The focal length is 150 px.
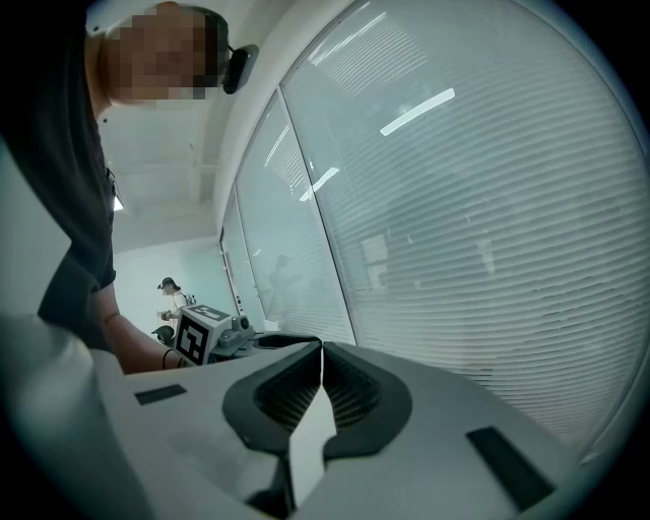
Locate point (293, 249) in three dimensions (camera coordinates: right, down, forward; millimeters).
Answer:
(-172, -60, 789)

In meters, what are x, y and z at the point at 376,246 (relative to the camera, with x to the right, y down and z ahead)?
(0.155, -0.045, 0.462)

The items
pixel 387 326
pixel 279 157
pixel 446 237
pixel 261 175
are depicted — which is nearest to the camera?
pixel 446 237

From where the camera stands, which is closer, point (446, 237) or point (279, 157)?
point (446, 237)

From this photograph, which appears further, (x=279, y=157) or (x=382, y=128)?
(x=279, y=157)

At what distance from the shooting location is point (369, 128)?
38.5cm

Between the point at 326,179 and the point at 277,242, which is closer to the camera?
the point at 326,179

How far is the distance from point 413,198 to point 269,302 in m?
1.175

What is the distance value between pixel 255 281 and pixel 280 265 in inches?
23.72

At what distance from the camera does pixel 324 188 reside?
1.845 ft

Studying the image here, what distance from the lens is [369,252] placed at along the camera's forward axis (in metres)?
0.482

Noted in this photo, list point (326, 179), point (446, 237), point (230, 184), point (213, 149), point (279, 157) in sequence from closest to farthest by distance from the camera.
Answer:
point (446, 237), point (326, 179), point (279, 157), point (230, 184), point (213, 149)

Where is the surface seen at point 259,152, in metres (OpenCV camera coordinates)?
(-0.477, -0.775, 0.922)

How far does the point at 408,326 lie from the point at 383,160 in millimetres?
501

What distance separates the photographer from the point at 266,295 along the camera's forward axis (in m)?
1.193

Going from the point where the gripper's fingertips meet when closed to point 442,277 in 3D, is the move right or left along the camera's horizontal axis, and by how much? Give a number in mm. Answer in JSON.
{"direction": "right", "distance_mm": 302}

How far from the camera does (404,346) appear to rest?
1.429 feet

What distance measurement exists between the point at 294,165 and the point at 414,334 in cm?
85.2

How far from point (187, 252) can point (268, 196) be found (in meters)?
2.679

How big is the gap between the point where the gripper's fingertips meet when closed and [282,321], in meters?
1.075

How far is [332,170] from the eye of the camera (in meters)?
0.520

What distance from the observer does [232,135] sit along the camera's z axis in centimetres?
133.7

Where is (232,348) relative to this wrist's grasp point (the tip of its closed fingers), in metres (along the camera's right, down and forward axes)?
(-0.108, 0.055, 0.050)

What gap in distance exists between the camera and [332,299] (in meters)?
0.636

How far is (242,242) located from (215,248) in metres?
1.805

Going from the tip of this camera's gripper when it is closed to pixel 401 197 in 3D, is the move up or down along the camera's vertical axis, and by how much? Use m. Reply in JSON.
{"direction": "up", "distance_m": 0.225}

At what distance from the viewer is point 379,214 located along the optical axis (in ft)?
1.424
